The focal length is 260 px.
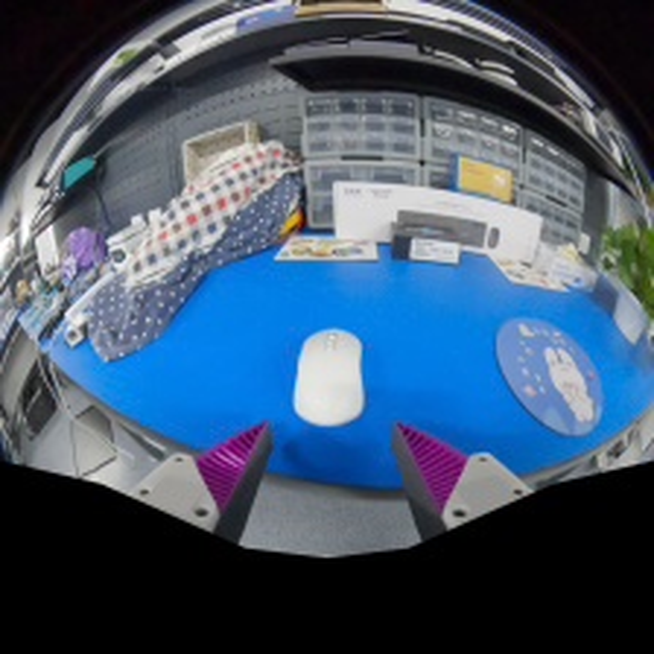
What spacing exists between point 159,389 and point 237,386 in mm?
104

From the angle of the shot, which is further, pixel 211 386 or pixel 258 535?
pixel 258 535

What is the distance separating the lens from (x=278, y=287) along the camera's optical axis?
412mm

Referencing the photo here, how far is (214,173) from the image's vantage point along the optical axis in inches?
19.17

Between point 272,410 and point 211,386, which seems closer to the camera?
point 272,410

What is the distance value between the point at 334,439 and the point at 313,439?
17 mm

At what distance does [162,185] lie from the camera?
0.749 meters

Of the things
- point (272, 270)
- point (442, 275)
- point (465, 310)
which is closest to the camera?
point (465, 310)

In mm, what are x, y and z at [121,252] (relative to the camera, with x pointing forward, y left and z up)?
(584, 662, 236)

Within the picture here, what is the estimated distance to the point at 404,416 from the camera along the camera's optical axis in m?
0.216

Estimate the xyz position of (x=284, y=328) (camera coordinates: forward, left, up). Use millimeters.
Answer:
(325, 55, -3)

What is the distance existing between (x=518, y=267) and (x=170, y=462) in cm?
68.6

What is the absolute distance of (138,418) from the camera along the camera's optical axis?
209 millimetres

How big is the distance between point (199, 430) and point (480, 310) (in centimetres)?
39.9

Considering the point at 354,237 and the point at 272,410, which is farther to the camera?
the point at 354,237

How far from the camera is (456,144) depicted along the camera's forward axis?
0.424 m

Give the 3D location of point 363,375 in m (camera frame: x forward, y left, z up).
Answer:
(0.259, -0.037, -0.051)

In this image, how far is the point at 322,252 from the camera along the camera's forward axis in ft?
1.703

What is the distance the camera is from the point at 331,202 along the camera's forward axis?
1.900 feet

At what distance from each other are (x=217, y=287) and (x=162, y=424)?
281 mm

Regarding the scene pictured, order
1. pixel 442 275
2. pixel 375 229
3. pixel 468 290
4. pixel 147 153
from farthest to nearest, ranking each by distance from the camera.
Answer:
pixel 147 153, pixel 375 229, pixel 442 275, pixel 468 290

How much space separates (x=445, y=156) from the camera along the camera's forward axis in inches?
17.78

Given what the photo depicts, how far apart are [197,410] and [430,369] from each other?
0.819ft
